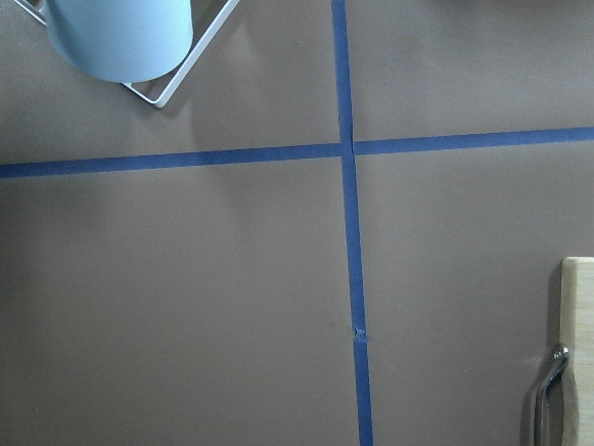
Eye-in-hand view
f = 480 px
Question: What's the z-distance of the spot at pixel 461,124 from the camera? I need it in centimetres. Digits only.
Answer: 34.4

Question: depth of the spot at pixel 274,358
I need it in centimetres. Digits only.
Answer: 34.0

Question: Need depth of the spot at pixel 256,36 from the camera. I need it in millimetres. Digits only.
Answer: 340

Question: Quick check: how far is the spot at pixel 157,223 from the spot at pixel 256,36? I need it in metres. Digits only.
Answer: 0.151

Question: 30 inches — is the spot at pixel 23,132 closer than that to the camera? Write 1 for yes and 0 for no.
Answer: 1

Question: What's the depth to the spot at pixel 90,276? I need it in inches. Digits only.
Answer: 13.3

